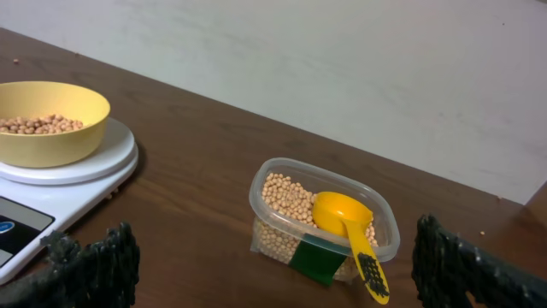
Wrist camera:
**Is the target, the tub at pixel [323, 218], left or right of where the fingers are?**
right

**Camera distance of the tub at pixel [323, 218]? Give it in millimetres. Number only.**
287

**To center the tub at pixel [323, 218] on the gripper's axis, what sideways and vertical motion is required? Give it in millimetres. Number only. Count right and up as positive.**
[53, -110]

